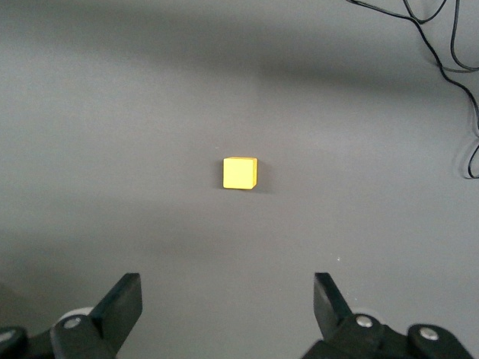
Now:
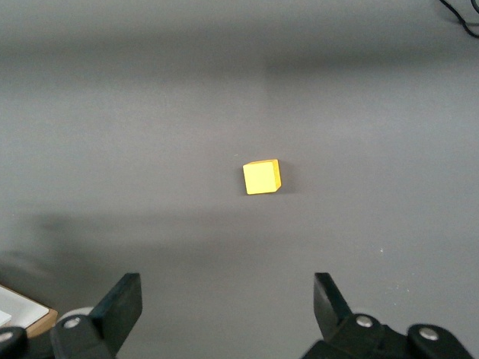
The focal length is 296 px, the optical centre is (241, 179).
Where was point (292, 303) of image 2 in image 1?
[248, 300]
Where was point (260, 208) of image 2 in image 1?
[232, 204]
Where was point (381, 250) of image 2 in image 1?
[338, 259]
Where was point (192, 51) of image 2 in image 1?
[190, 36]
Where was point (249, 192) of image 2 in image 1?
[225, 185]
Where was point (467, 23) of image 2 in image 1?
[444, 67]
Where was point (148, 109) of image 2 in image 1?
[135, 86]
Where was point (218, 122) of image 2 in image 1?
[204, 112]
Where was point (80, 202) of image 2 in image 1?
[42, 169]
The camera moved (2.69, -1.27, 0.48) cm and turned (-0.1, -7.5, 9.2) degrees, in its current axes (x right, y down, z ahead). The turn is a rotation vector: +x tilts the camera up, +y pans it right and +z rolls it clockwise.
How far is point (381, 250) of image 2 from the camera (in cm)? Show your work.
In image 1: (338, 259)
Lens distortion: small
Without the rotation = (338, 259) rotated by (0.1, 7.5, -9.2) degrees = (395, 242)
Disparity in x = 395 - 381 = 14 px
Pixels from centre = 395 - 241 = 154 px
Depth = (focal length * move right - pixels from centre * move ahead) / disparity = (296 * 2.69 - 154 * 0.48) / 14 = (796.24 - 73.92) / 14 = 722.32 / 14 = 51.6 cm
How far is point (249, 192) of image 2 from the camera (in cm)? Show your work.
In image 1: (225, 185)
Lens distortion: small
Without the rotation = (225, 185) rotated by (0.1, 7.5, -9.2) degrees = (265, 184)
Disparity in x = 265 - 249 = 16 px
Pixels from centre = 265 - 241 = 24 px
Depth = (focal length * move right - pixels from centre * move ahead) / disparity = (296 * 2.69 - 24 * 0.48) / 16 = (796.24 - 11.52) / 16 = 784.72 / 16 = 49.0 cm
